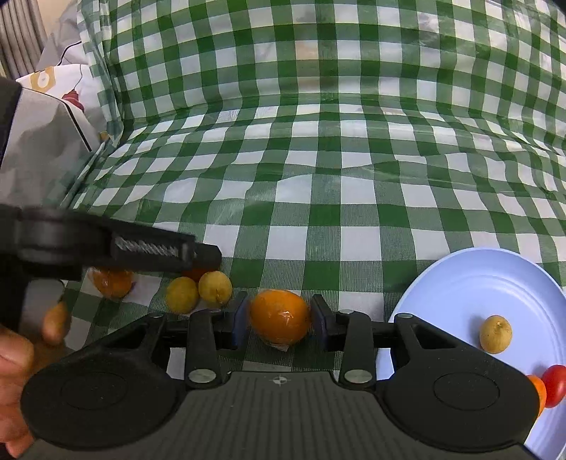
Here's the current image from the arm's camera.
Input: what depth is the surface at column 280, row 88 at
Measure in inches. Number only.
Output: 13.9
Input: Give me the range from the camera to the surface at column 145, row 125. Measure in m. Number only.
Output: 0.406
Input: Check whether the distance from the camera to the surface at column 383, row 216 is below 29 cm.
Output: Yes.
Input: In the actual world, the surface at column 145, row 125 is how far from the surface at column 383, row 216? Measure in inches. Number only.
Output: 16.8
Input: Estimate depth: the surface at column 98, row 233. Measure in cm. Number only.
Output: 7.6
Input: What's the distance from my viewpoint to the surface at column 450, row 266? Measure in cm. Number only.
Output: 15.9
